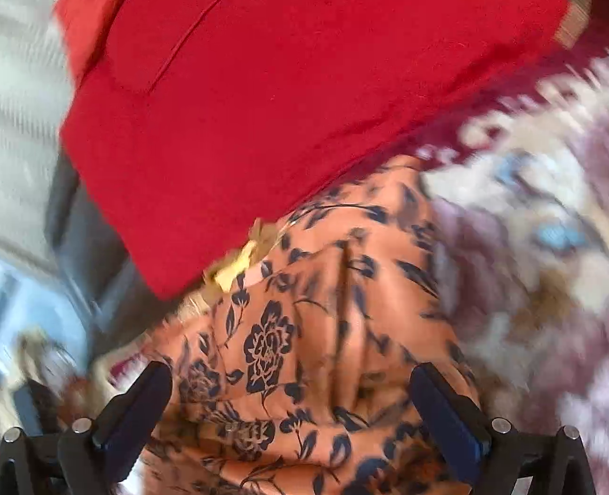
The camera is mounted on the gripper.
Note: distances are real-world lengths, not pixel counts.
d(the spot at pixel x=283, y=141, the spot at pixel x=467, y=325): 0.304 m
range to the spot at pixel x=124, y=297: 0.659 m
more distant of the spot at pixel x=467, y=325 / the spot at pixel x=114, y=178: the spot at pixel x=114, y=178
measured depth of the spot at pixel x=283, y=141: 0.362 m
shallower of the spot at pixel x=138, y=206 and the spot at pixel x=321, y=134: the spot at pixel x=321, y=134
depth of the spot at pixel x=176, y=283: 0.542 m
